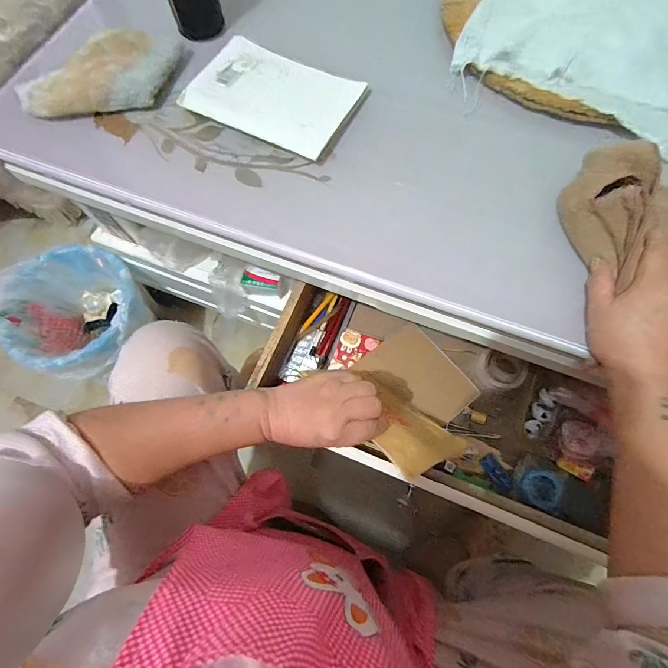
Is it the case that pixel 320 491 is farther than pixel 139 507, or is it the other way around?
pixel 320 491

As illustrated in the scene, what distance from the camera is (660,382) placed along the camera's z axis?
283 millimetres

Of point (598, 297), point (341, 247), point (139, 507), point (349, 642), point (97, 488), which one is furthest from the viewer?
point (341, 247)

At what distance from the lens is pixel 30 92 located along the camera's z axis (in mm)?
460

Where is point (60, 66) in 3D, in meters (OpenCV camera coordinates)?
(-0.353, -0.344, 0.471)

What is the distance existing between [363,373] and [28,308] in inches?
26.71

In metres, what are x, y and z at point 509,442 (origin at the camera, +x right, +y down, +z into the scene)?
(0.240, 0.148, 0.499)

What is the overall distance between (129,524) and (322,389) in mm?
250

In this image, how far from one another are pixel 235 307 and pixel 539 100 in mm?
524

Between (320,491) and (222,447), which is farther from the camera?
(320,491)

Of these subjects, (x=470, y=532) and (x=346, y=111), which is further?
(x=470, y=532)

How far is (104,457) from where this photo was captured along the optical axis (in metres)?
0.284

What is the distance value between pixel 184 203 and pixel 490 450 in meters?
0.538

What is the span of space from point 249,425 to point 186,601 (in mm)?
147

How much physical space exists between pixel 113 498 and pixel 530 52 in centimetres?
65.2

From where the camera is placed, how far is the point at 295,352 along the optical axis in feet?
1.776

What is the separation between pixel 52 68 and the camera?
47.2 cm

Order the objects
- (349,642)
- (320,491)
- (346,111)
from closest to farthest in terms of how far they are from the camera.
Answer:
(349,642), (346,111), (320,491)

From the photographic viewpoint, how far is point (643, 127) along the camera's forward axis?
410mm

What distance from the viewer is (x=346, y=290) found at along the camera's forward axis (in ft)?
1.877

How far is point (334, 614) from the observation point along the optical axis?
228 millimetres

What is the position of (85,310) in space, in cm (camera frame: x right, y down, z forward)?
(-53.5, -5.0, 78.5)

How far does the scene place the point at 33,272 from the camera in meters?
0.709
